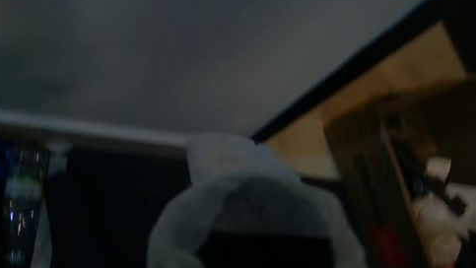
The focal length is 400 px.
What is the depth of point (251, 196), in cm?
9.4
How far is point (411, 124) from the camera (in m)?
0.848
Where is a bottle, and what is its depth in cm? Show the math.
Location: (25, 181)
Edges: (14, 264), (30, 147)
Span in pixels = √((30 − 14)² + (264 − 147)²) = 118 px
Real span ≈ 17.2 cm
Depth = focal length × real span ÷ span in pixels = 400 × 17.2 ÷ 118 = 58.3 cm
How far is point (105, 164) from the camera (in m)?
0.648
